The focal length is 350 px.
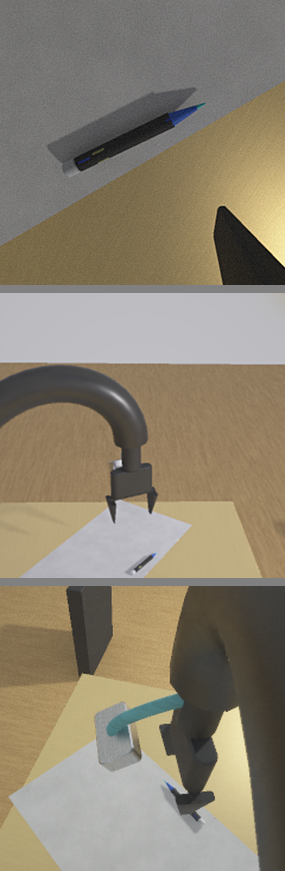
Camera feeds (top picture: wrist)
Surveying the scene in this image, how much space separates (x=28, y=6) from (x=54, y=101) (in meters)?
0.054

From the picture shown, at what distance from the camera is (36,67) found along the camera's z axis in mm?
202

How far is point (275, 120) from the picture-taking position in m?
0.226

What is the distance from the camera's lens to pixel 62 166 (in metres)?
0.226

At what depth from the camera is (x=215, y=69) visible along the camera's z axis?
207 mm

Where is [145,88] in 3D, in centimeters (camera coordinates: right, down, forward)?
(0.2, -3.2, 21.1)

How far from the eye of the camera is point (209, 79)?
0.210 meters

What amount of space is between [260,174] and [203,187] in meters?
0.040

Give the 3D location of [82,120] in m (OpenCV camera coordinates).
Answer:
(-0.037, -0.013, 0.219)

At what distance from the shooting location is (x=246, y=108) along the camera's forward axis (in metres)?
0.220

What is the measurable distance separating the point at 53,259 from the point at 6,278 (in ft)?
0.144

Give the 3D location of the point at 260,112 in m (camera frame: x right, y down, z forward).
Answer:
(0.073, -0.019, 0.222)

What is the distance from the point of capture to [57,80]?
206 millimetres

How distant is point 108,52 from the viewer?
0.655 feet

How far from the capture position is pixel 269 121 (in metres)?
0.226
